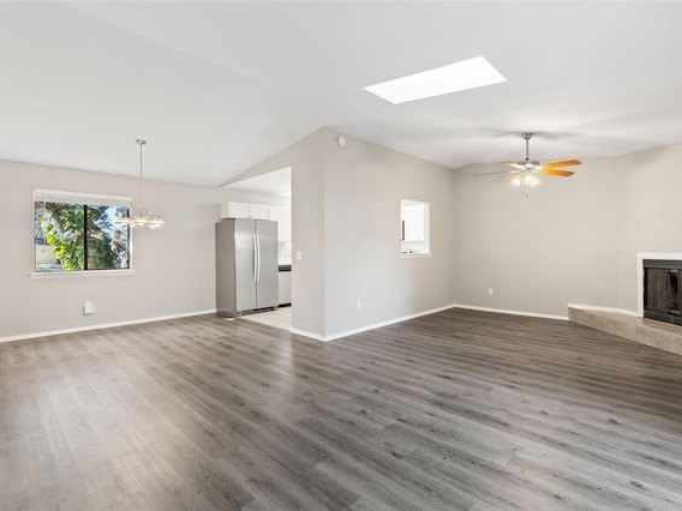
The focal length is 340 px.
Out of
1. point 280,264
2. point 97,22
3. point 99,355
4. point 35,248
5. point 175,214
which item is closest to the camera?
point 97,22

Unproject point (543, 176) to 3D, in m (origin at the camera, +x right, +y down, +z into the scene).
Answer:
(3.79, -1.47, 6.34)

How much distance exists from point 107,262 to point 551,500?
268 inches

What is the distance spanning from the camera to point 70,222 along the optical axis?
5721 millimetres

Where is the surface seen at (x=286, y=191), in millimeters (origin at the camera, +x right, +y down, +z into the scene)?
(-1210, -1433, 7692)

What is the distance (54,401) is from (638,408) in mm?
4894

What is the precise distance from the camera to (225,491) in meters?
1.85

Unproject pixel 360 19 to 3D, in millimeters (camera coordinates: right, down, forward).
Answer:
(149, -1737, 2527)

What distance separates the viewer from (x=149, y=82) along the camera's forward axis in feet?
11.9

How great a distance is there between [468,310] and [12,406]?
686cm

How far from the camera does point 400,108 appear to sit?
4.18 meters

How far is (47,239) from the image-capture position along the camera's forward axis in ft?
18.1

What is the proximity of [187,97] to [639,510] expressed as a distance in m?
5.01

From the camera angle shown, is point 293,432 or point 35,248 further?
point 35,248

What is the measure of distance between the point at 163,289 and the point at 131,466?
4.96 meters

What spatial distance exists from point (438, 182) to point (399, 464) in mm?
5941

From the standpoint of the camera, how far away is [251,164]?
616 cm

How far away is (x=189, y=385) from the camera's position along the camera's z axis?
10.9 ft

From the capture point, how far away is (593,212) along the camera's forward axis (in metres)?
5.84

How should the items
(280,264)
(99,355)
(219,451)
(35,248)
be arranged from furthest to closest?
(280,264) → (35,248) → (99,355) → (219,451)

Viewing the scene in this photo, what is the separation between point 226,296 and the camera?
22.6 ft

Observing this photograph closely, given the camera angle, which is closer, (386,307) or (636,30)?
(636,30)
